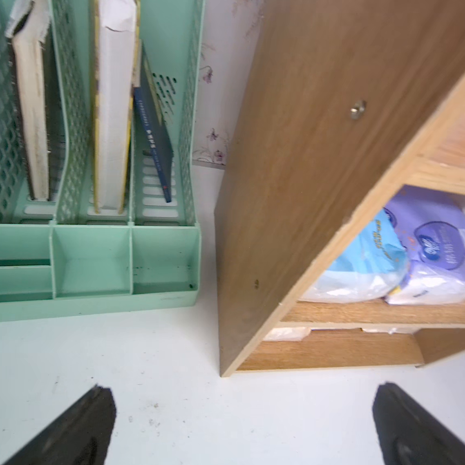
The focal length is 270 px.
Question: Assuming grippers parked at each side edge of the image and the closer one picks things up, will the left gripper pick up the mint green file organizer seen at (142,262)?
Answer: yes

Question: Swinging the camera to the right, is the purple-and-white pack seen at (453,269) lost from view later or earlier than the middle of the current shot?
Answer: later

